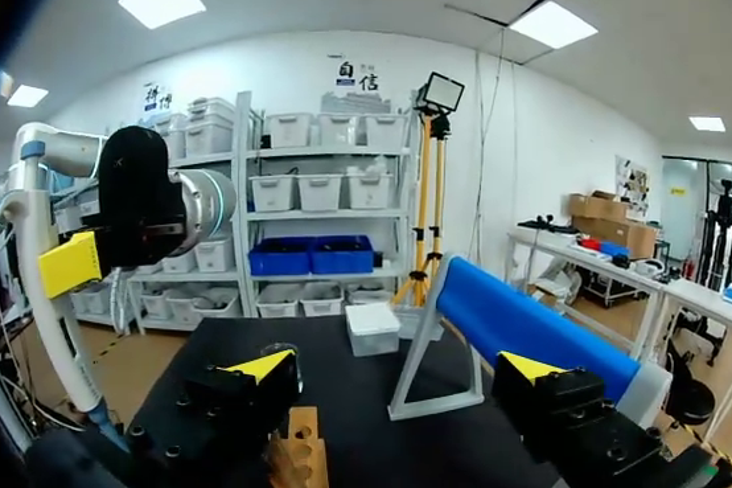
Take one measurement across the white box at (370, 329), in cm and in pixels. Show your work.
Real span ≈ 10.6 cm
Edge pixels: (349, 332), (399, 325)
Apparent span = √((399 - 349)² + (332 - 325)²) = 50 px
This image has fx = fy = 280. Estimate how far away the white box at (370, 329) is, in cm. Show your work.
Distance = focal length · real span / apparent span = 280 · 10.6 / 50 = 59.4 cm
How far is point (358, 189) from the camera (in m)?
1.727
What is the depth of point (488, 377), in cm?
49.6
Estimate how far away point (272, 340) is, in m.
0.606
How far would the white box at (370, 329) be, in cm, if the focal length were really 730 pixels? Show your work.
Distance = focal length · real span / apparent span = 730 · 10.6 / 50 = 154.8 cm
